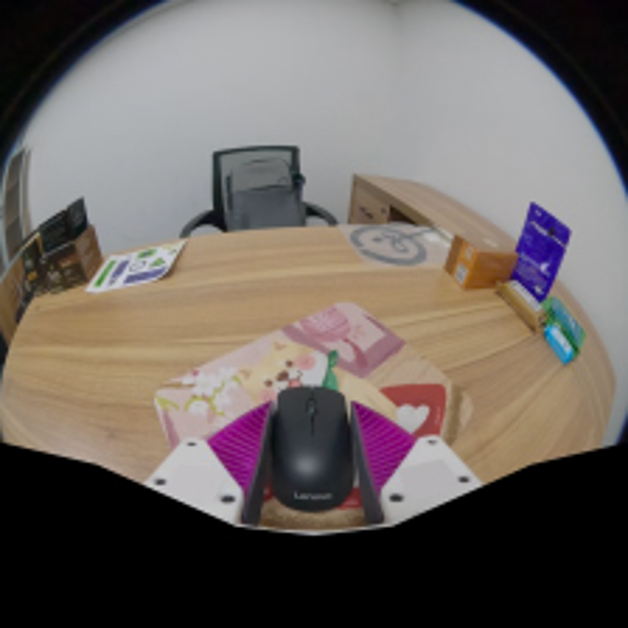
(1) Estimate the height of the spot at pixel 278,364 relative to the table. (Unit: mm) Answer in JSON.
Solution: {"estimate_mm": 0}
